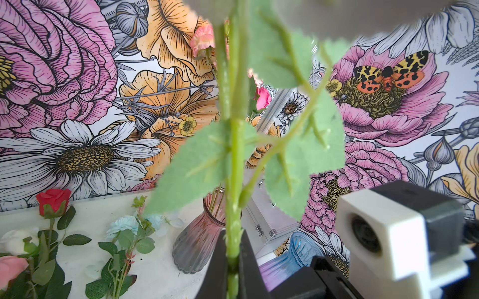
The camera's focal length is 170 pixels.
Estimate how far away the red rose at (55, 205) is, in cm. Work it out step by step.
Physical size: about 6.2 cm
Edge pixels: (52, 188), (58, 216)
Size in pixels = sqrt((58 - 52)^2 + (216 - 188)^2) = 29 px
Depth = focal length * physical size / size in pixels = 170 * 6.2 / 29 = 36.3 cm
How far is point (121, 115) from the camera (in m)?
0.396
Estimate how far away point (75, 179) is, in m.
0.425
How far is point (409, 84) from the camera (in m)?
0.452
